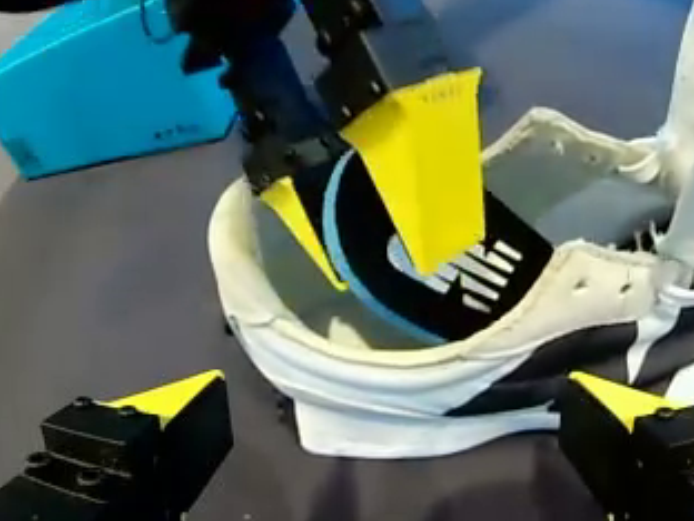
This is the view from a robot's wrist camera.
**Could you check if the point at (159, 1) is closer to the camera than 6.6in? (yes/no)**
No

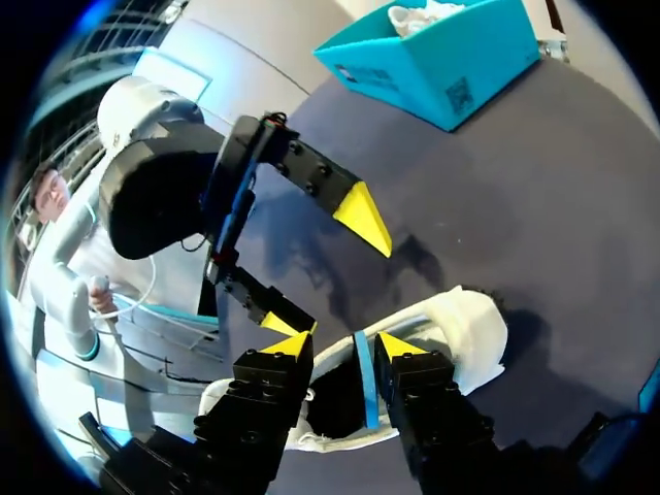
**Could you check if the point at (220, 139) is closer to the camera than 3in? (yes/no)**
No

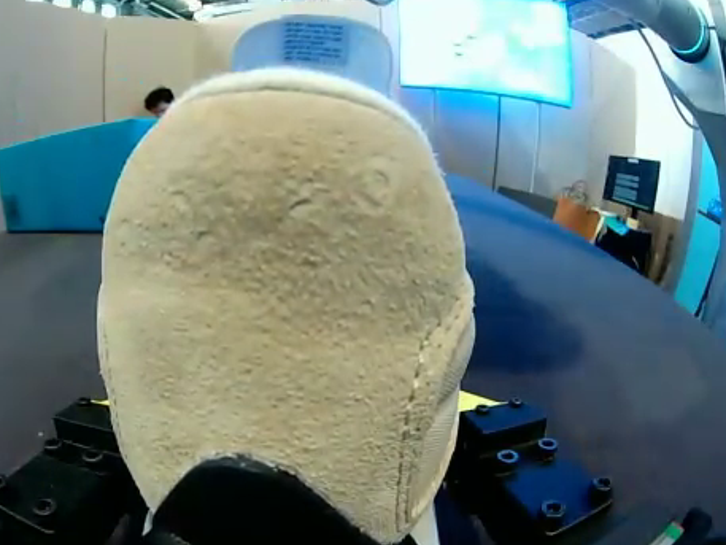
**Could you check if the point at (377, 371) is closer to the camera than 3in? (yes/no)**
Yes

